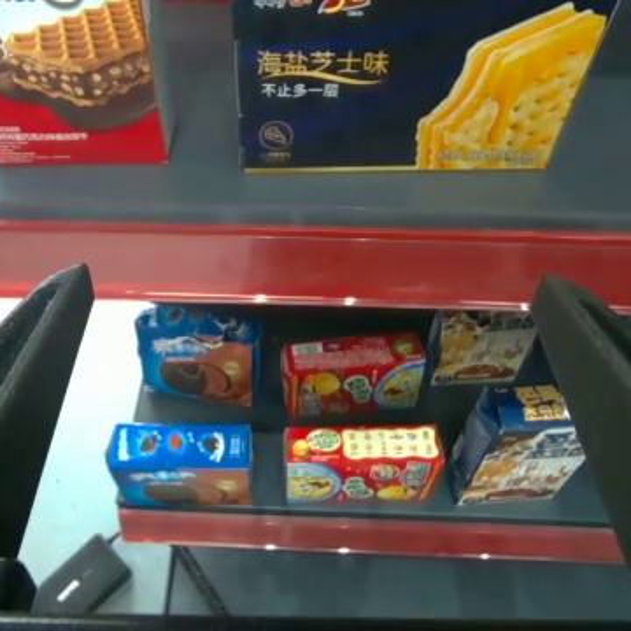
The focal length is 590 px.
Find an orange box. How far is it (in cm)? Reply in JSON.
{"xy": [349, 463], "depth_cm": 55.2}
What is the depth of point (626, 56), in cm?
38.9
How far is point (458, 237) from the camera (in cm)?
27.8
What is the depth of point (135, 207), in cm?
28.8
